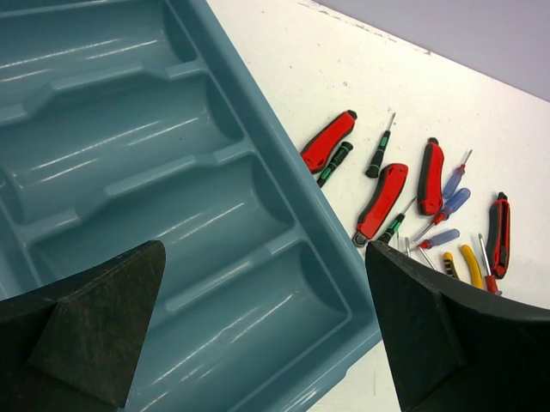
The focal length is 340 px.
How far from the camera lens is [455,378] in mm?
76

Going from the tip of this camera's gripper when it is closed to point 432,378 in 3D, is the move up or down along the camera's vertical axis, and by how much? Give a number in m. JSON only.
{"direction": "down", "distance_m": 0.028}

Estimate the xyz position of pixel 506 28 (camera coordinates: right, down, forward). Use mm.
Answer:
(422, -335, 611)

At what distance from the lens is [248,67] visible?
0.50 meters

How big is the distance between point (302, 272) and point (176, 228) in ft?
0.52

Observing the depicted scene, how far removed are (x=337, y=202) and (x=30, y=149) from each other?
0.37 m

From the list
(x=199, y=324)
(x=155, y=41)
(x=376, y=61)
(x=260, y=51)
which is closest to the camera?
(x=199, y=324)

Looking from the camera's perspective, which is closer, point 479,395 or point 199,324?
point 479,395

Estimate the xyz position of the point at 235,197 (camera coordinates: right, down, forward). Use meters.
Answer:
(-0.052, -0.016, 0.415)

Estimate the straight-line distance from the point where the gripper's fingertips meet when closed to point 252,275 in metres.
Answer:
0.24

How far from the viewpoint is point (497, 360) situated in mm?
61

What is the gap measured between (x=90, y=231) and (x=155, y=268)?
22.9 cm

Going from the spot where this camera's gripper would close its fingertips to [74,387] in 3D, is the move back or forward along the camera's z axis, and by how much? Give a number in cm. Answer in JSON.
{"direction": "back", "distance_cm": 6.5}

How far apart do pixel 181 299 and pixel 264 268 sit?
11.1 centimetres

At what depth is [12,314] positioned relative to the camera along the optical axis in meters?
0.07

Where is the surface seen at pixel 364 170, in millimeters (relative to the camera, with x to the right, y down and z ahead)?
(134, -61, 514)

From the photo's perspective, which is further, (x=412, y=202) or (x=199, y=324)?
(x=412, y=202)

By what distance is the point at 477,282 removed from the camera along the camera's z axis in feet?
1.68

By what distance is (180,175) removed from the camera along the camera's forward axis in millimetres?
342

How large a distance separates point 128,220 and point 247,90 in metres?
0.19

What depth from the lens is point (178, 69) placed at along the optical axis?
1.288 ft

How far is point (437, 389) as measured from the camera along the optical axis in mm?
84

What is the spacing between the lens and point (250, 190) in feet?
1.39

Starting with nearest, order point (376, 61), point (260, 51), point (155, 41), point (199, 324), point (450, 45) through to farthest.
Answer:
point (199, 324)
point (155, 41)
point (260, 51)
point (376, 61)
point (450, 45)

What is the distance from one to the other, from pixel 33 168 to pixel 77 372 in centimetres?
34.2

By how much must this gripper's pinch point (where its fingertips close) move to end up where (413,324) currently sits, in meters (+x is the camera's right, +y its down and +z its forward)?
(0.046, 0.017, -0.051)

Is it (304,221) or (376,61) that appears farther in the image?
(376,61)
